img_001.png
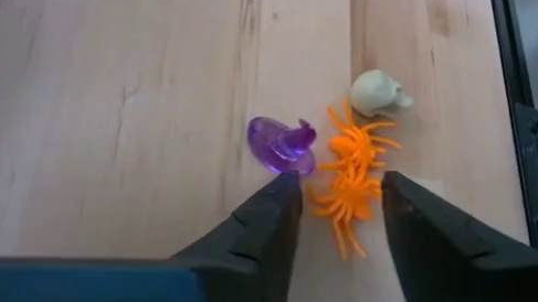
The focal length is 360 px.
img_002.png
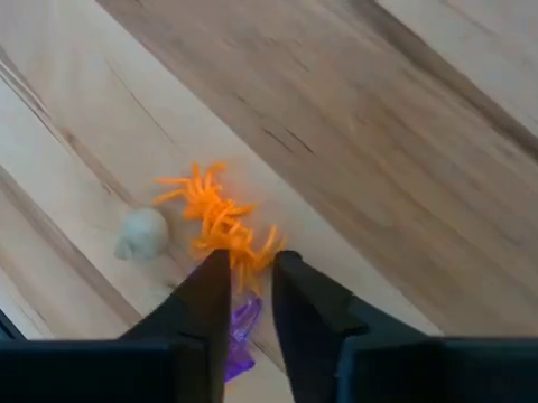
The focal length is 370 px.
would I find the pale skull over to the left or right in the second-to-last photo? Right.
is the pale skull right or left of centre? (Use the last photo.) Left.
